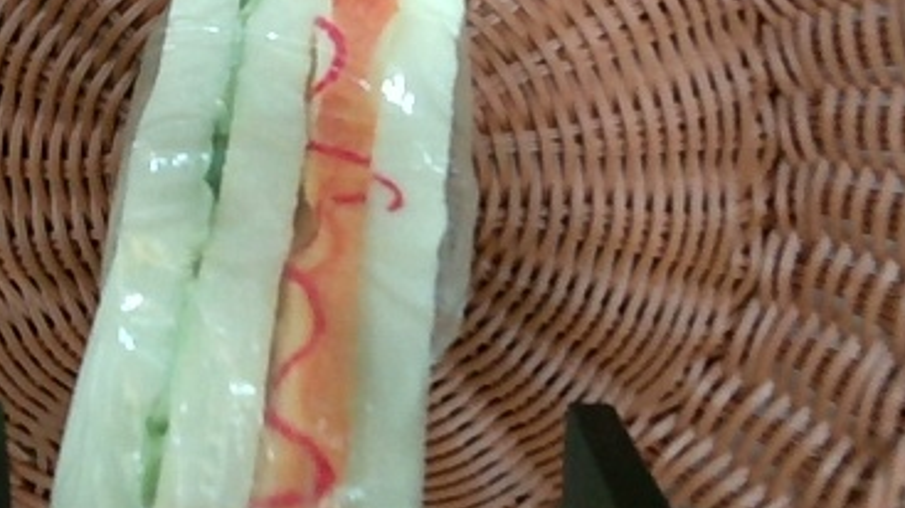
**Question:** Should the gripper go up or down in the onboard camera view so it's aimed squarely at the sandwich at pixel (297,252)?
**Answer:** up

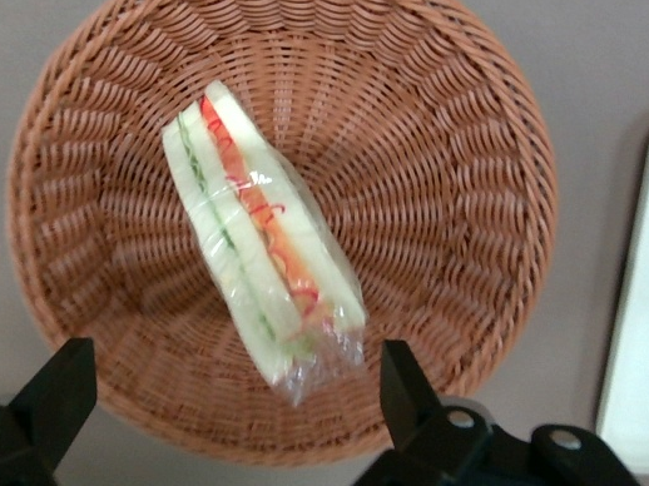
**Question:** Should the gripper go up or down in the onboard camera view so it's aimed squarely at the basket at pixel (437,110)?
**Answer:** up

